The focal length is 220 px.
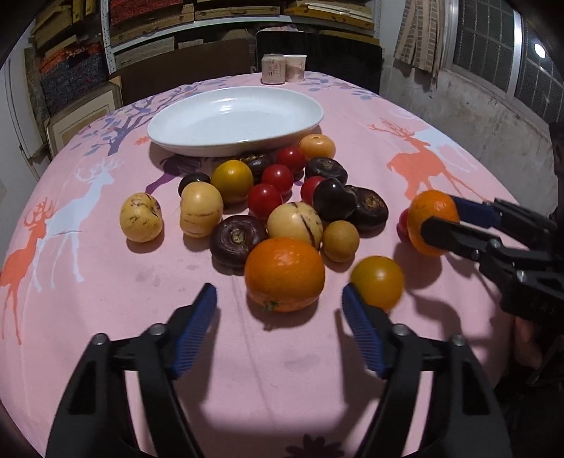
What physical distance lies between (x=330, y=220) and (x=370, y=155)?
0.157 metres

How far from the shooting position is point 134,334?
112 mm

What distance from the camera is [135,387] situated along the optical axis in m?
0.087

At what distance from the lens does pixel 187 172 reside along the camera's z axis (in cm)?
22.4

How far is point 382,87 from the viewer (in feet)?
4.442

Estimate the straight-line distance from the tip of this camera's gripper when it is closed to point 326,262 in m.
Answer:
0.044

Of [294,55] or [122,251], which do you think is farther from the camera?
[294,55]

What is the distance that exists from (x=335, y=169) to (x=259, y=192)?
8.2 centimetres

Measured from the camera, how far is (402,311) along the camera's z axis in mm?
127

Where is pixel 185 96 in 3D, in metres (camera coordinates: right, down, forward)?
(-0.242, -0.356, 0.446)

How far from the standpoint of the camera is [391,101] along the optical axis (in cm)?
135.3

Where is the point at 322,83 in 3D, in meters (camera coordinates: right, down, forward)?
(0.124, -0.426, 0.506)

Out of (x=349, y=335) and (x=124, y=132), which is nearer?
(x=349, y=335)

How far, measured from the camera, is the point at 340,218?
15.3cm

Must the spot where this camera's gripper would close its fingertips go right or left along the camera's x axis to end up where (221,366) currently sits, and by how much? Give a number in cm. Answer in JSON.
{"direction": "left", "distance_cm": 3.3}

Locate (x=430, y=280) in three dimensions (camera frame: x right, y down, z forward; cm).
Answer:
(12.2, 3.9, 14.0)

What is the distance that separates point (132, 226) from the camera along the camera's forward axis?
139mm

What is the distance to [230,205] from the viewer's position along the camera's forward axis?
0.189 m

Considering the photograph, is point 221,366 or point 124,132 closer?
point 221,366

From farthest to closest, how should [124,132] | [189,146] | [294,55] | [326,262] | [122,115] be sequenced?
[294,55] → [122,115] → [124,132] → [189,146] → [326,262]

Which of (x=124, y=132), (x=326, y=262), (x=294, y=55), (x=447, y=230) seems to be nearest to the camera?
(x=447, y=230)

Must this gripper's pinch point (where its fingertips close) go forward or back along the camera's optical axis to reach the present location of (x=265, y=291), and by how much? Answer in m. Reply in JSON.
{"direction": "back", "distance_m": 0.024}

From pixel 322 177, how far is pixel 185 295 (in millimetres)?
143

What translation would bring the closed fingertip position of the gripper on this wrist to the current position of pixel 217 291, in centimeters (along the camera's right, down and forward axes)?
(-4.1, 0.5, 0.8)

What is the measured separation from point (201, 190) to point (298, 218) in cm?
7.3

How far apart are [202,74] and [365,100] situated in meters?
1.117

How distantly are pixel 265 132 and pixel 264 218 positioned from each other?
0.159 m
